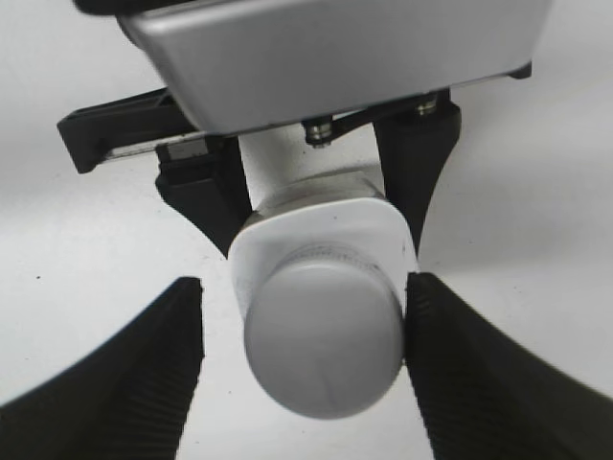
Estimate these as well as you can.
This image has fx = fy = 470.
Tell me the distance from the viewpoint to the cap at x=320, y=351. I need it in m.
about 0.112 m
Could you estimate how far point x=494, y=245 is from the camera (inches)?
about 9.2 in
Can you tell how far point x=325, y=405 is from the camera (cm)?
about 11.3 cm
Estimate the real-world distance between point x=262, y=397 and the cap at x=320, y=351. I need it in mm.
about 158 mm
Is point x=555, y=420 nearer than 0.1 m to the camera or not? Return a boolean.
true
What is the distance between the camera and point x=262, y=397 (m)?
about 0.253 m
